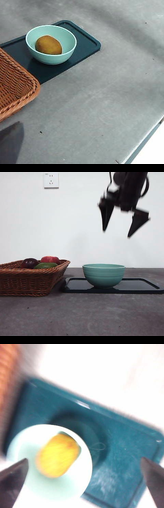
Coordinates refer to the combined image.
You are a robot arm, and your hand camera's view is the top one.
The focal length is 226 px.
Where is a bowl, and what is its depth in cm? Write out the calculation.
Position in the image: (50, 58)
Edge pixels: (27, 44), (76, 44)
Span in the image = 76 - 27 = 49 px
Physical span ~ 11.8 cm
Depth = focal length * physical span / span in the image = 226 * 11.8 / 49 = 54.4 cm
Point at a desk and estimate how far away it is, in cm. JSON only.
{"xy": [134, 67], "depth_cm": 63.8}
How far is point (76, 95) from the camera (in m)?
0.527
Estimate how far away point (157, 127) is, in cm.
51.2
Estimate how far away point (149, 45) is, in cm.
72.7
